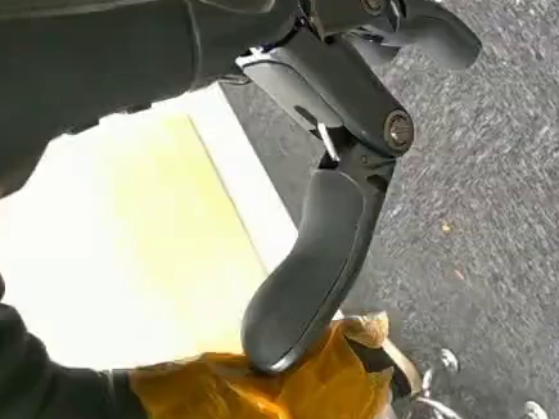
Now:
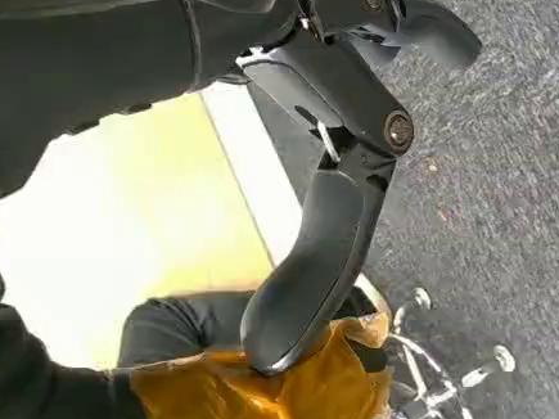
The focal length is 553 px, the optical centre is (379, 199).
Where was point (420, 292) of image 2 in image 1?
[446, 353]
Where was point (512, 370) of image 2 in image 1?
out of view
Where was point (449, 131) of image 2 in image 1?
[457, 191]
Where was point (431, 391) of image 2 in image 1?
out of view
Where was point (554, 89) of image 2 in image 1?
[550, 143]
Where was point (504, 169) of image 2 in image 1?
[513, 223]
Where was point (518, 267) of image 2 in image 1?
[539, 319]
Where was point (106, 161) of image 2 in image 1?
[135, 248]
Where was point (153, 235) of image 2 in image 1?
[183, 317]
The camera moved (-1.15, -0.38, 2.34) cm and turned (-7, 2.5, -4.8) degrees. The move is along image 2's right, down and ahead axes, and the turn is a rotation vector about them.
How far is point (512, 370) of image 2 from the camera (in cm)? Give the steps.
Same point in image 1: out of view, so can't triangulate
Depth by eye ≈ 65.5 cm
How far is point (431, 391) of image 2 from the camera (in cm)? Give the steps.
Same point in image 1: out of view, so can't triangulate
Depth by eye ≈ 73.8 cm
